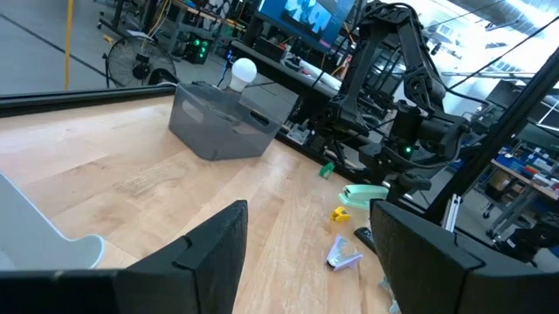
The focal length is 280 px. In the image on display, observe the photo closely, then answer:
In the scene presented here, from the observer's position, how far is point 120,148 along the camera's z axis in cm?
39.4

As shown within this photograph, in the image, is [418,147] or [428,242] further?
[418,147]

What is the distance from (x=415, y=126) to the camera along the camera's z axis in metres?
0.546

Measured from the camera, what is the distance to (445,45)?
433.7 centimetres

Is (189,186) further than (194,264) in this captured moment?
Yes

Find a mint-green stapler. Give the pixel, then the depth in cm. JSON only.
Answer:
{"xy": [366, 194], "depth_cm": 58.7}

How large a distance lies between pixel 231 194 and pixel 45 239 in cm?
25.6

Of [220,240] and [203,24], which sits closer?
[220,240]

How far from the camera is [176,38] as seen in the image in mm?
4547

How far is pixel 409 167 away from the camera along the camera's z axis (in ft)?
1.800

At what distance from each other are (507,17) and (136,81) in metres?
4.650

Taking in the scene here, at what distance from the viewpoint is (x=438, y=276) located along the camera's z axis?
67 mm

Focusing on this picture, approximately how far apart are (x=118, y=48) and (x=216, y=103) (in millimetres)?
2210

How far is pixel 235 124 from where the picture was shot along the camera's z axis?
67.8 cm

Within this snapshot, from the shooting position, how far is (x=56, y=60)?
8.230ft

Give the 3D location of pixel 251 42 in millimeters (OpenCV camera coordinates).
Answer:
(-117, -462, 1106)

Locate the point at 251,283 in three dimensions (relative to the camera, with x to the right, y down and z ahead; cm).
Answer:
(-3.2, 13.1, 29.9)

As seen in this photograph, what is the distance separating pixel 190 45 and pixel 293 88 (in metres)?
4.487

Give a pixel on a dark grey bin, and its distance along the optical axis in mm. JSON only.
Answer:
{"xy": [223, 126], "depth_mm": 456}
